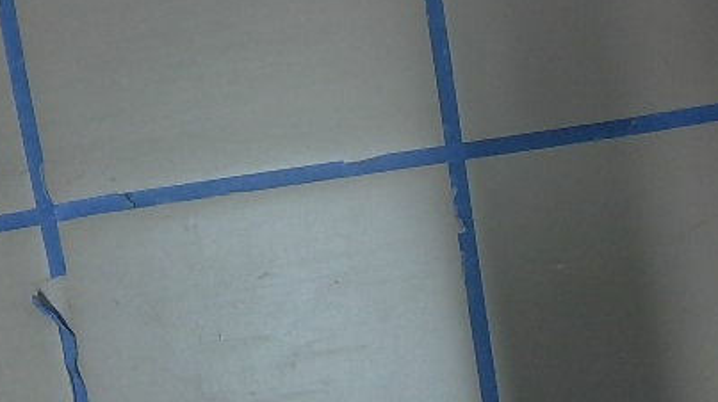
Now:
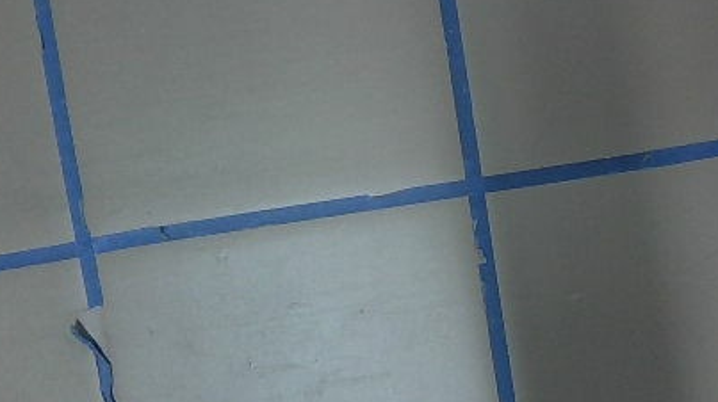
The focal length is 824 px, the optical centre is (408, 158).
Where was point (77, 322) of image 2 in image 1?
[39, 293]
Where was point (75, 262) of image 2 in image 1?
[36, 230]
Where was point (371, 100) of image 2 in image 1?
[346, 61]
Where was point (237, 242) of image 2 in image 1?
[206, 210]
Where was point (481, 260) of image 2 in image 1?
[461, 229]
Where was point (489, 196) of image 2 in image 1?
[469, 163]
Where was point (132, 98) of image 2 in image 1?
[94, 58]
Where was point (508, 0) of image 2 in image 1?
out of view
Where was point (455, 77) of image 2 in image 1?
[434, 38]
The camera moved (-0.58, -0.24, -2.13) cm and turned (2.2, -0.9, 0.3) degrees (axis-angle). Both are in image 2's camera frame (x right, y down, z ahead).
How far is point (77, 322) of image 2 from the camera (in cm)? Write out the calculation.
Same point in image 1: (39, 293)
Lens distortion: small
With the camera's turn undone = (39, 293) rotated by (-2.2, 0.9, -0.3) degrees = (53, 327)
Disparity in x = 53 − 77 = -24 px
Pixels from centre = 53 − 408 = -355 px
Depth = (focal length × move right − pixels from centre × move ahead) ÷ disparity = (824 × (-0.58) − (-355) × (-2.13)) ÷ (-24) = (-477.92 − 756.15) ÷ (-24) = -1234.07 ÷ (-24) = 51.4 cm
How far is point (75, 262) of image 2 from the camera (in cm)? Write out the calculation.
Same point in image 1: (36, 230)
Lens distortion: small
With the camera's turn undone = (36, 230) rotated by (-2.2, 0.9, -0.3) degrees = (50, 263)
Disparity in x = 50 − 75 = -25 px
Pixels from centre = 50 − 408 = -358 px
Depth = (focal length × move right − pixels from centre × move ahead) ÷ disparity = (824 × (-0.58) − (-358) × (-2.13)) ÷ (-25) = (-477.92 − 762.54) ÷ (-25) = -1240.46 ÷ (-25) = 49.6 cm
